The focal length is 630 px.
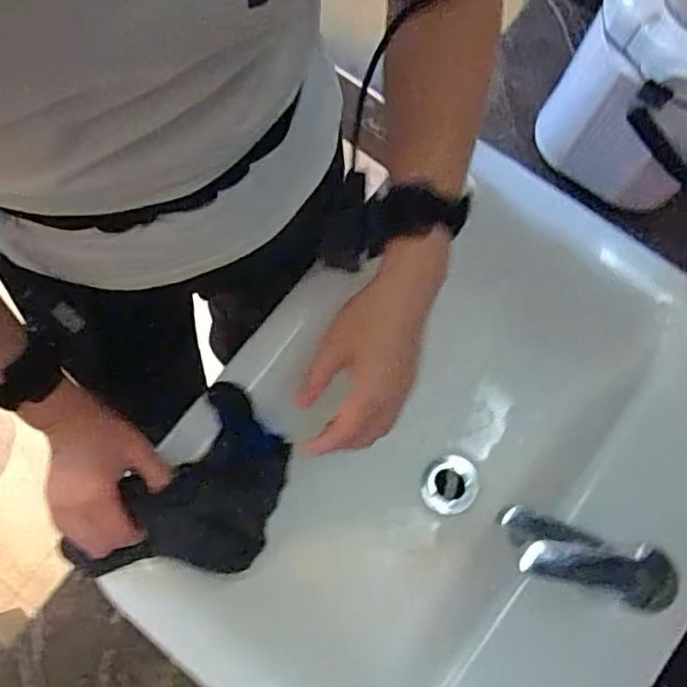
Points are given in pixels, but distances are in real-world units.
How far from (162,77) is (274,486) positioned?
36.5 cm

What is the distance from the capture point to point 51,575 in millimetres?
1187

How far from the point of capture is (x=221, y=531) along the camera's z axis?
528mm

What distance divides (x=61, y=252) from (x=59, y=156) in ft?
0.54

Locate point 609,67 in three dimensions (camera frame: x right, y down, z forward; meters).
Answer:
(0.232, -0.241, 0.569)

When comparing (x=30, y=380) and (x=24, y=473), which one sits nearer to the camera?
(x=30, y=380)

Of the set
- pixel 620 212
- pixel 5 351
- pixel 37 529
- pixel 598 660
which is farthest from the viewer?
pixel 37 529

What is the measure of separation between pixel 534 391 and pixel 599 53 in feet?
1.04

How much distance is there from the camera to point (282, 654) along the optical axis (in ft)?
1.86

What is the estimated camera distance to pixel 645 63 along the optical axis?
0.54 metres

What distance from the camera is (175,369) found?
0.53 m

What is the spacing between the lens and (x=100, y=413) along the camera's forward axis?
48.3cm

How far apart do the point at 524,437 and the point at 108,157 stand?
476mm

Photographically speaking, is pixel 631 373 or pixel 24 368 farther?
pixel 631 373

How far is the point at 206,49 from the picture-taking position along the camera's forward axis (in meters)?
0.28

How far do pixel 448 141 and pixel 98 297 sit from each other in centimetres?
29.0

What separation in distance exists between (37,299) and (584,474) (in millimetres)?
509

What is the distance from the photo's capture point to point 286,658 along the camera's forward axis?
1.855ft

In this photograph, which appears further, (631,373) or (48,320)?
(631,373)

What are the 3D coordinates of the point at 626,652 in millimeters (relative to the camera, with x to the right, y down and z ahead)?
(231, 252, 514)

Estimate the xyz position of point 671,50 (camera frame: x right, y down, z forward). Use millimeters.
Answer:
(265, -236, 528)

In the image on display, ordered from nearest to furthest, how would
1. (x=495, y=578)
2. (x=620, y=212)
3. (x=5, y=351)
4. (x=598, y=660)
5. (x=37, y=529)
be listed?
(x=5, y=351)
(x=598, y=660)
(x=495, y=578)
(x=620, y=212)
(x=37, y=529)

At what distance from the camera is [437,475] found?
0.66m
